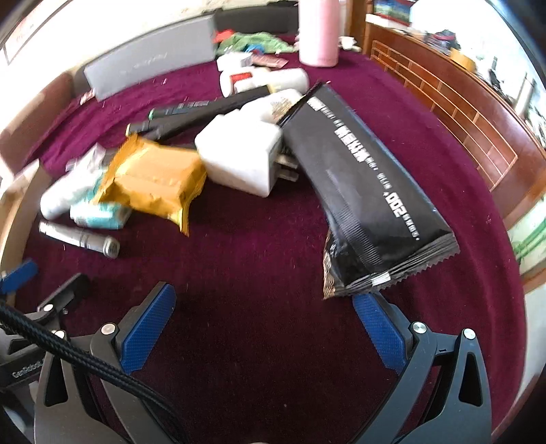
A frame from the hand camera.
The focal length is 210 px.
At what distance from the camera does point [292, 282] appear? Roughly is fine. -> 4 in
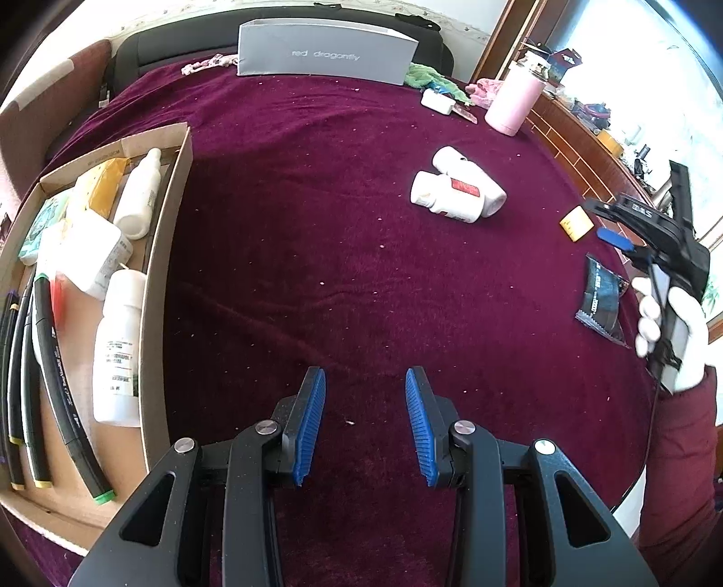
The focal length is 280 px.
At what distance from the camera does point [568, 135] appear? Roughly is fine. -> 27 in
